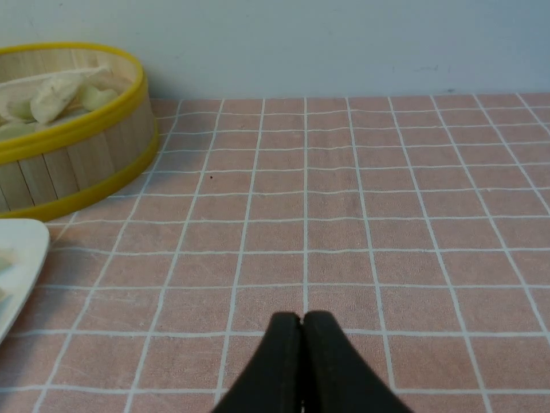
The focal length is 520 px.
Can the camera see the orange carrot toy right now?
no

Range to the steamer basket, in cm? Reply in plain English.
The distance from the camera to the steamer basket is 40.4 cm.

